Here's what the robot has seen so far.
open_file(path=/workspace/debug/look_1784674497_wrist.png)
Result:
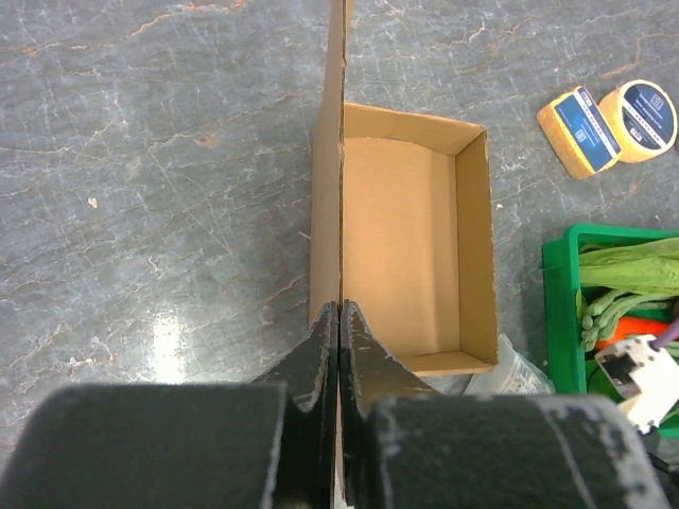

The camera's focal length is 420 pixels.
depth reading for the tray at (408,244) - 18.8 inches
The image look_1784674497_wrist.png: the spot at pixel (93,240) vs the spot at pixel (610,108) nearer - the spot at pixel (93,240)
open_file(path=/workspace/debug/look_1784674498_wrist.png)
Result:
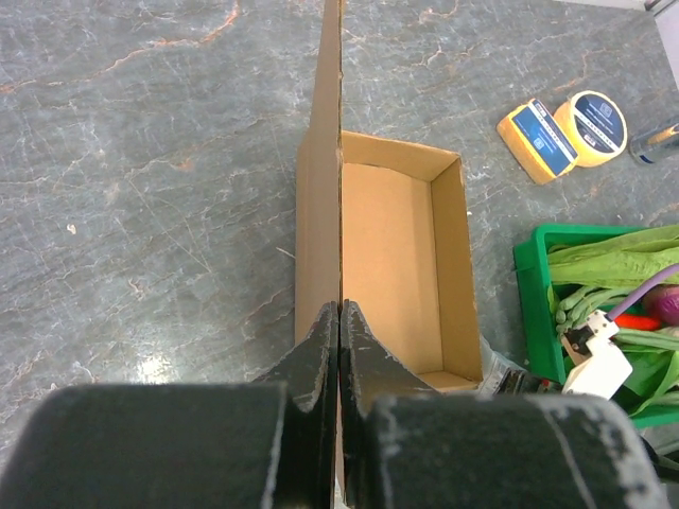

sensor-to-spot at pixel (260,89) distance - 19.4 inches
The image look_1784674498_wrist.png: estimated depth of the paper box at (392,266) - 19.2 inches
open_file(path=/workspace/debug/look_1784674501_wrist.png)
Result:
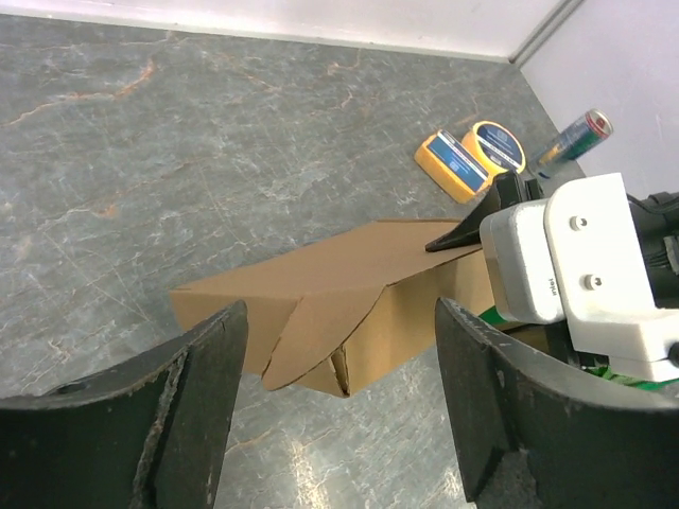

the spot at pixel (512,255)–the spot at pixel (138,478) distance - 4.8 inches
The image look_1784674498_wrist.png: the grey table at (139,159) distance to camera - 17.1 inches
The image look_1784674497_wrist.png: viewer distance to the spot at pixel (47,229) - 15.0 inches
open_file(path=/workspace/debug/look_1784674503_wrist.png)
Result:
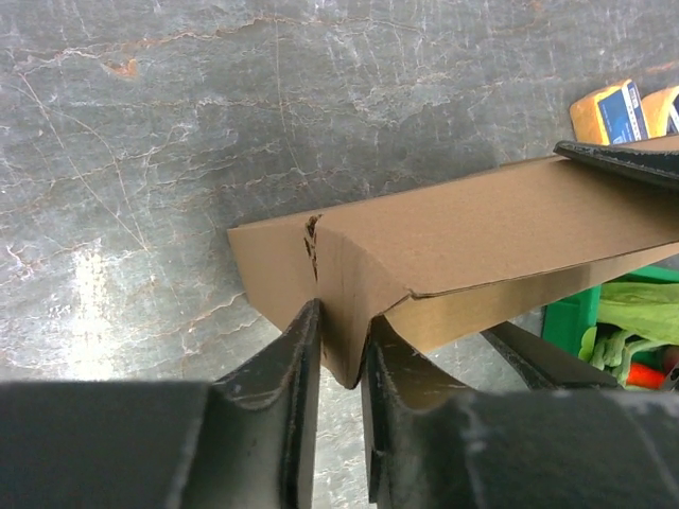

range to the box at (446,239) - 5.0 inches
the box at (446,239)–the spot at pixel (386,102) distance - 10.1 inches
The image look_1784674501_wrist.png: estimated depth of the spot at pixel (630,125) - 30.9 inches
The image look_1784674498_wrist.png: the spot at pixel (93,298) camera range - 15.6 inches
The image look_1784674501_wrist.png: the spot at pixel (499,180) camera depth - 7.8 inches
